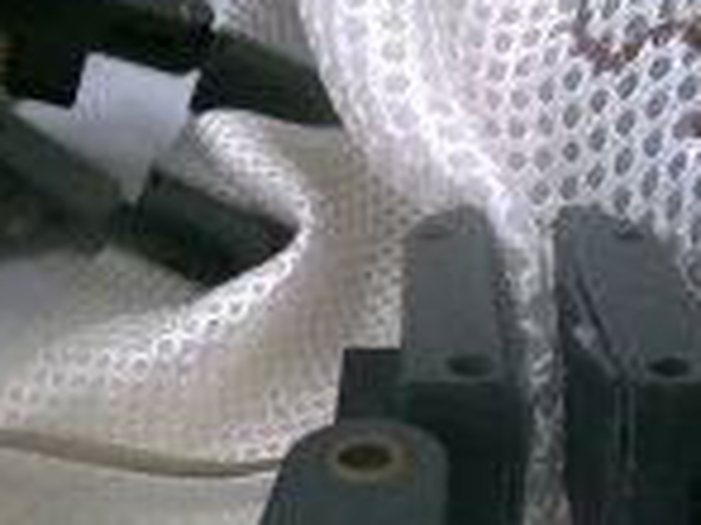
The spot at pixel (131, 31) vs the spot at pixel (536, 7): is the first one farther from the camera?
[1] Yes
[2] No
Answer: [1]
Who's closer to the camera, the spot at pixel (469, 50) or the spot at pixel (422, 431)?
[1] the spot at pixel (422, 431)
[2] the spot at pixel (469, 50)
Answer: [1]
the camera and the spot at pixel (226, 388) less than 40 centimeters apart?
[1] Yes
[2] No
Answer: [1]
